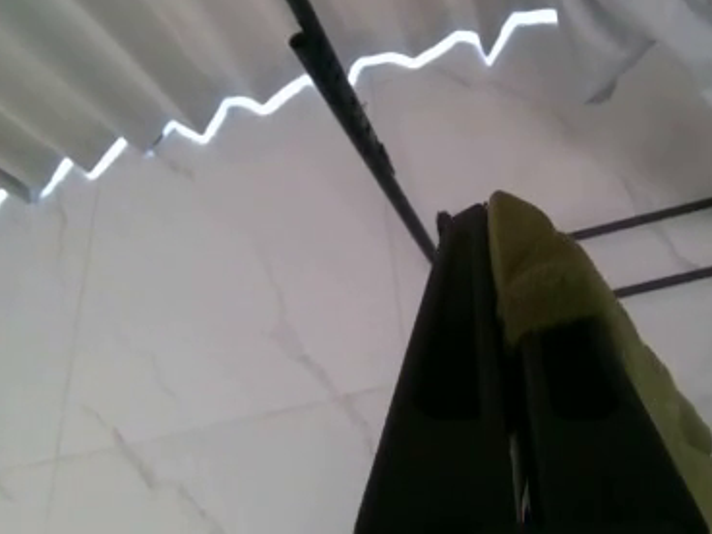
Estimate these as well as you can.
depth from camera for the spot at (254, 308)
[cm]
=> It's 145 cm away.
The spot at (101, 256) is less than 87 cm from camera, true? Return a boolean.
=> false
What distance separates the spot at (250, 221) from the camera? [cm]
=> It's about 156 cm away.
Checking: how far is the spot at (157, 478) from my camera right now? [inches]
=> Roughly 53 in.
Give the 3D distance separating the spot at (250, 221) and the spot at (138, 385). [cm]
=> They're about 45 cm apart.
